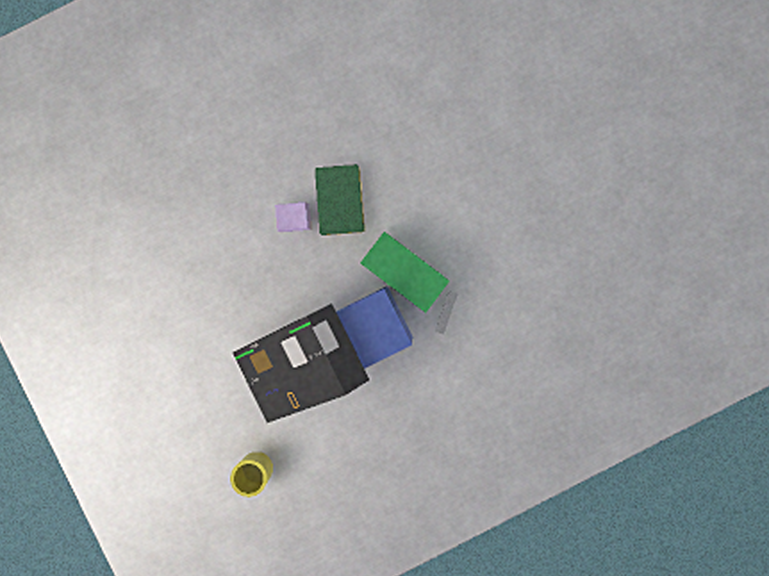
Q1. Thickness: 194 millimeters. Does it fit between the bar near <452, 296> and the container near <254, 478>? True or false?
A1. True.

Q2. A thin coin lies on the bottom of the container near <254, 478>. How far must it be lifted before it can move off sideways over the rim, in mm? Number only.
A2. 52

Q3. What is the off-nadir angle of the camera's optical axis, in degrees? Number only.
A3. 4

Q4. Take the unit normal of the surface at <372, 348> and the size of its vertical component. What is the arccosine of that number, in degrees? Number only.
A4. 0

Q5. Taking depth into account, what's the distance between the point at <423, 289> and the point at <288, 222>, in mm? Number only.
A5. 210

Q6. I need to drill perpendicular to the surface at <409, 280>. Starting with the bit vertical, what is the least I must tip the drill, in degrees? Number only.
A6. 0

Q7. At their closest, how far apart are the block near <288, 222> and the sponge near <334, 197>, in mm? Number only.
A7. 14

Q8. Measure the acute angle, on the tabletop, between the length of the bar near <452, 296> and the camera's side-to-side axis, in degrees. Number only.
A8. 71

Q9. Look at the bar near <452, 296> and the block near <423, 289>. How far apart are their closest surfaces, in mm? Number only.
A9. 11

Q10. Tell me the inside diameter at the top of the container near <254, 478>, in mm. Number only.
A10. 40

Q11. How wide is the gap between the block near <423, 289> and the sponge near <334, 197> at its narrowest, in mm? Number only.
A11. 26

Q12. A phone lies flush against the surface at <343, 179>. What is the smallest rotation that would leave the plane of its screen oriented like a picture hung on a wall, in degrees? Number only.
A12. 90

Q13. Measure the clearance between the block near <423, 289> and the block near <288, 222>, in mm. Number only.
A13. 87

